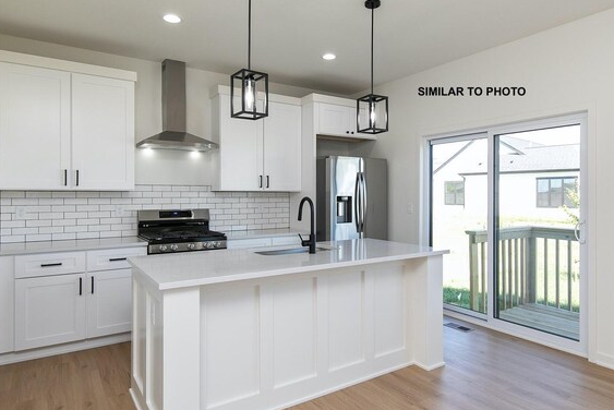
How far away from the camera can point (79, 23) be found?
3.53 meters

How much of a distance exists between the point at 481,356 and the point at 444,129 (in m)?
2.28

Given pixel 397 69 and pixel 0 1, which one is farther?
pixel 397 69

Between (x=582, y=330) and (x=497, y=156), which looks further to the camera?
(x=497, y=156)

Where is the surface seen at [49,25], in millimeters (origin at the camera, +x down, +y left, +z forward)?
(-1492, 2138, 3582)

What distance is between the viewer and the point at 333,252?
3.01m

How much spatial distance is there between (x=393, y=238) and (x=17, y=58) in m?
4.11

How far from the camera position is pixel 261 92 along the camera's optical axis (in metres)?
4.91

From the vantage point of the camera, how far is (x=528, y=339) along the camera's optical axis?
147 inches

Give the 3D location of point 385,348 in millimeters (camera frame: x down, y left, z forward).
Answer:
(1054, -579, 3064)

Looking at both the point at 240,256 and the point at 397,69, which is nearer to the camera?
the point at 240,256

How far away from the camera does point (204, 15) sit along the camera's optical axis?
337cm

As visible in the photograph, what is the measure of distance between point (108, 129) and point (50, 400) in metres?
2.31

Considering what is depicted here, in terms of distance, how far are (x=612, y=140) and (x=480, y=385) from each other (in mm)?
2075

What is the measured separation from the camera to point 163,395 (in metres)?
2.05

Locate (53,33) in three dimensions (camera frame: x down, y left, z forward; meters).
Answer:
(-1.49, 2.20, 3.74)

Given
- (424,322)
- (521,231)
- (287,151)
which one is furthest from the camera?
(287,151)

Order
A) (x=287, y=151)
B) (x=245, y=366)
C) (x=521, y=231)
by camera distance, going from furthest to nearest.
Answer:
(x=287, y=151) > (x=521, y=231) > (x=245, y=366)

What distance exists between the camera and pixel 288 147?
16.4ft

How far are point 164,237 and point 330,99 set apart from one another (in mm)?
2468

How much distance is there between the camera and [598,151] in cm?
319

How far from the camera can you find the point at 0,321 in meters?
3.30

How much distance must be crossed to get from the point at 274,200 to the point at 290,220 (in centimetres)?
34
